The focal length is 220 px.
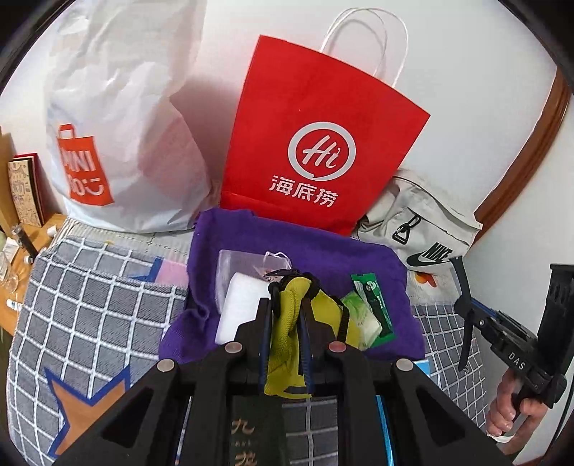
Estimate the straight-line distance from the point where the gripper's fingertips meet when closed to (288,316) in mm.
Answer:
19

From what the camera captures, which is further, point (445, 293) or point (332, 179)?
point (445, 293)

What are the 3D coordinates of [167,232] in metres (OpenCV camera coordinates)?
(-0.168, -0.024, 0.288)

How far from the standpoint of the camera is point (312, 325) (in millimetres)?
96

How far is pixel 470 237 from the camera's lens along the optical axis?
1.300 ft

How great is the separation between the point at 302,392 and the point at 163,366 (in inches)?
3.06

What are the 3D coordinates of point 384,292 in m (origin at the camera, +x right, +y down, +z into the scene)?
(0.174, 0.075, 0.350)

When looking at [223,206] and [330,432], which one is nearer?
[330,432]

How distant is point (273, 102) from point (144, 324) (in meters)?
0.288

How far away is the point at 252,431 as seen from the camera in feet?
0.439

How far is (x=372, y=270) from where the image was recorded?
0.372m

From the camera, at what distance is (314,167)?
0.270 meters

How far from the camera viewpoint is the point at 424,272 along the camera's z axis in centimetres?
44.1

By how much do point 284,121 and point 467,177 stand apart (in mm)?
515

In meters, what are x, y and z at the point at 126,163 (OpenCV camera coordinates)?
(-0.145, -0.079, 0.153)

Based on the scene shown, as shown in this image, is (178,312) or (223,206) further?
(223,206)

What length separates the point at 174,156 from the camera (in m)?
0.206

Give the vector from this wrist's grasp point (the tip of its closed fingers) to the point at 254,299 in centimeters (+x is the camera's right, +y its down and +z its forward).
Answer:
(-3.1, 1.9, 10.1)

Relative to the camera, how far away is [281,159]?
10.30 inches

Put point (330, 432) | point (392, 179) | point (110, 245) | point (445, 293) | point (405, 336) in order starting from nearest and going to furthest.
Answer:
point (330, 432) < point (110, 245) < point (405, 336) < point (392, 179) < point (445, 293)

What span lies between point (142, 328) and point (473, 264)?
0.848 metres

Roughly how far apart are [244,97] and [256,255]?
0.204 m

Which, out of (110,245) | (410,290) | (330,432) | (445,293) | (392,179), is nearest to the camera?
(330,432)

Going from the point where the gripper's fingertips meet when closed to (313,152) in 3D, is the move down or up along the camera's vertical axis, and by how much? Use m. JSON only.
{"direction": "up", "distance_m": 0.154}

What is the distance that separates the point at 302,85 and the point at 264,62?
49 mm

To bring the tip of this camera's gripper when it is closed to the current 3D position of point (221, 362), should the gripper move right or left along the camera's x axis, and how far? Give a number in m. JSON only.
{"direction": "left", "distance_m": 0.022}

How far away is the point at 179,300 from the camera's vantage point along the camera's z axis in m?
0.238
